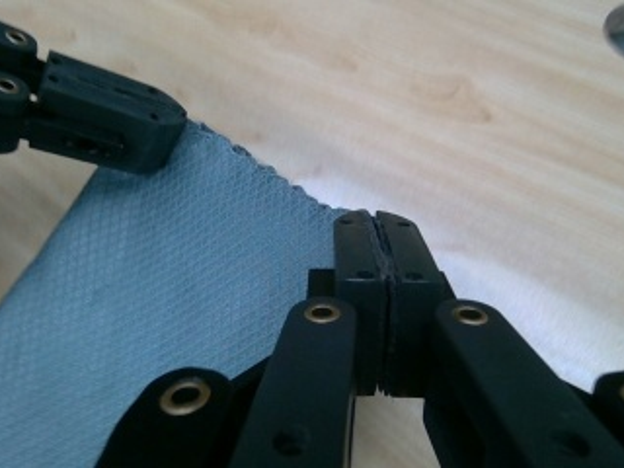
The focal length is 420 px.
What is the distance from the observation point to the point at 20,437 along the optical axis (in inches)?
4.40

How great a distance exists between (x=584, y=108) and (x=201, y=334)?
0.587ft

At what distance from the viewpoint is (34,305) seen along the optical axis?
0.127 m

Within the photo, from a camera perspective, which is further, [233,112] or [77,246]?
[233,112]

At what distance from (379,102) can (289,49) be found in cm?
5.8

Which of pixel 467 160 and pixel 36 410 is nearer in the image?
pixel 36 410

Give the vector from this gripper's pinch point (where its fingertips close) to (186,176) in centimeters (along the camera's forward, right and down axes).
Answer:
(2.2, -5.4, -2.6)

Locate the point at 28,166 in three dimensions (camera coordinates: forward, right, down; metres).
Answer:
(0.198, -0.128, -0.030)

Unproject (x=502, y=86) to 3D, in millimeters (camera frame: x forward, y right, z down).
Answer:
(186, 86, -67)

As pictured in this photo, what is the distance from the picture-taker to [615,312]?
13.6 centimetres

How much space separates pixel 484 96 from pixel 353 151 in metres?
0.065

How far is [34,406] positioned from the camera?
116 mm

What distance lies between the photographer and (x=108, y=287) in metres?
0.123

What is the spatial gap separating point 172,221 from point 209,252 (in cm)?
1.6

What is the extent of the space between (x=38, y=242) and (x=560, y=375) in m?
0.201

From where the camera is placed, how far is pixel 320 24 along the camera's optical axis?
218 millimetres

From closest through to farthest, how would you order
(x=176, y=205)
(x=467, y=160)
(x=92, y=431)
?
(x=92, y=431), (x=176, y=205), (x=467, y=160)

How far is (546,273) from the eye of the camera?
0.145 metres

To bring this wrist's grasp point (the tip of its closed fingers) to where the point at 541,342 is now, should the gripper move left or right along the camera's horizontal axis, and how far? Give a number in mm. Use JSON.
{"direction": "right", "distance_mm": 60}

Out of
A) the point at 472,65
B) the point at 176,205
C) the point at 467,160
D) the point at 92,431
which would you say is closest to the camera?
the point at 92,431

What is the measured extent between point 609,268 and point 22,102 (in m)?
0.185

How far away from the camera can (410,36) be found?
8.14 inches

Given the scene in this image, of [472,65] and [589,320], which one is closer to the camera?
[589,320]

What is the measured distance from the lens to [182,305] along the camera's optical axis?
0.118 m

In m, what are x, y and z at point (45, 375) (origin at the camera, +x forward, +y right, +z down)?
(0.120, -0.073, 0.039)

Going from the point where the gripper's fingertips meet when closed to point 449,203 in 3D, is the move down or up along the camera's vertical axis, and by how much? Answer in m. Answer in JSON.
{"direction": "up", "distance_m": 0.020}

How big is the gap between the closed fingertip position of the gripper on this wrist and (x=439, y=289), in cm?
3.8
